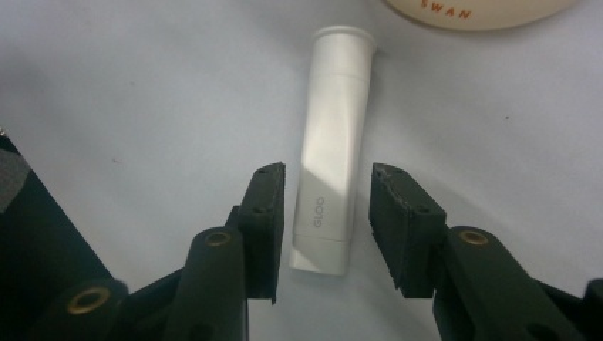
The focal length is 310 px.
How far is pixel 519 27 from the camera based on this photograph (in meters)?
0.120

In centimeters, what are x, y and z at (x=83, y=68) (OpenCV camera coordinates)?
(-11.9, -5.5, 16.7)

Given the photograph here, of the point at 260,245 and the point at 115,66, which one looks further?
the point at 115,66

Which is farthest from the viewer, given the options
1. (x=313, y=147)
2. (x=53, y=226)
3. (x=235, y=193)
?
(x=53, y=226)

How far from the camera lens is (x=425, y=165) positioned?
0.121m

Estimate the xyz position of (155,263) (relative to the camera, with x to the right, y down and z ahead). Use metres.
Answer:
(-0.067, 0.043, 0.141)

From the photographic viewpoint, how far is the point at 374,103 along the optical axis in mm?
129

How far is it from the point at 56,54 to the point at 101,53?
0.103 ft

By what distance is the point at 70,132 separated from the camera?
163mm

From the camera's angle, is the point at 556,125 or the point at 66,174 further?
the point at 66,174

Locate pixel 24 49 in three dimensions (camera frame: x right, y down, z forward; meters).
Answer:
(-0.161, -0.071, 0.179)

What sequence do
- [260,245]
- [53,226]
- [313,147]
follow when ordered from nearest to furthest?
[260,245], [313,147], [53,226]

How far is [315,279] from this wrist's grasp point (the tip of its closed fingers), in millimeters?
39

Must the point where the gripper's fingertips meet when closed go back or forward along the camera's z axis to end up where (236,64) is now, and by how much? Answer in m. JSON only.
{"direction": "forward", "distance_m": 0.034}

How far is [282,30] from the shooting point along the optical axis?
143 millimetres

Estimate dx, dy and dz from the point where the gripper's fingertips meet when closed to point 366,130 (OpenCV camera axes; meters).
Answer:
(0.018, -0.023, 0.016)

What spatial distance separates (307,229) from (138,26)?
142mm

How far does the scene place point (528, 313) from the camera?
49 mm

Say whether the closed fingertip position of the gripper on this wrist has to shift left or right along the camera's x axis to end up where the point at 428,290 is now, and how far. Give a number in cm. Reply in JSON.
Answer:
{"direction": "right", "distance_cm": 2.3}

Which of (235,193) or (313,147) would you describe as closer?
(313,147)

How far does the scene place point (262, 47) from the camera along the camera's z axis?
145 millimetres

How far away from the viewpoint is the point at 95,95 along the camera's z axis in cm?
16.3

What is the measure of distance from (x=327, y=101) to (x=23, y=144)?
174mm

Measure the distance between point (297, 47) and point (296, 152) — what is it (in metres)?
0.049

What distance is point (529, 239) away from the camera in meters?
0.109
